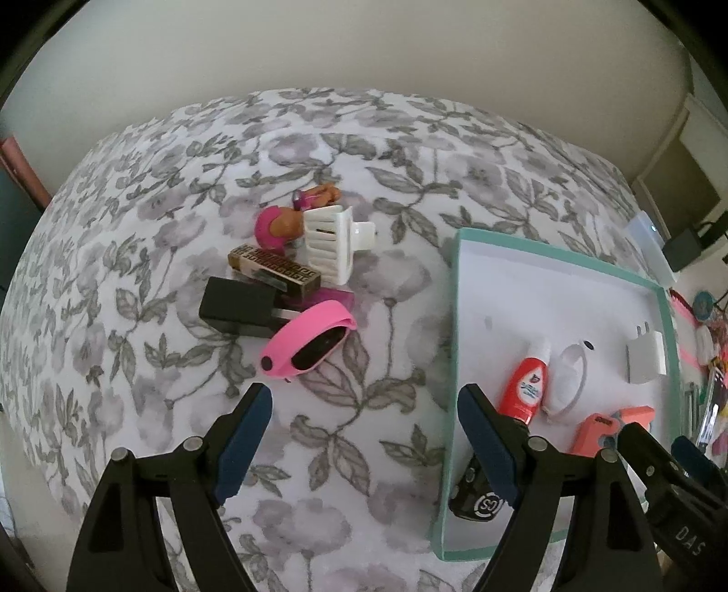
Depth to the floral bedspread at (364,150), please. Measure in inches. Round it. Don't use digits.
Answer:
Ten inches.
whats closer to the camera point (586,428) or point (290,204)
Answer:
Point (586,428).
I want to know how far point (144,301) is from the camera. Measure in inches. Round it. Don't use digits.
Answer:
Eight inches.
